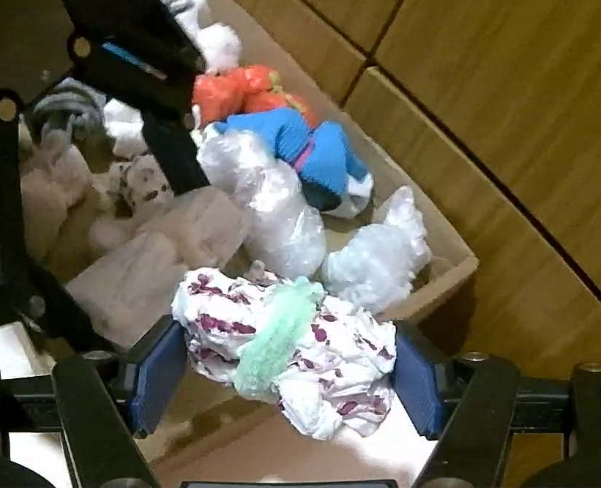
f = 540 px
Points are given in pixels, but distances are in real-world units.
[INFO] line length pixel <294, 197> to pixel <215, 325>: 134 mm
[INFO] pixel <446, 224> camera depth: 291 mm
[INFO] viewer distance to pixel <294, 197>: 261 mm
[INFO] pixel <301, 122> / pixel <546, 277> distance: 153 mm
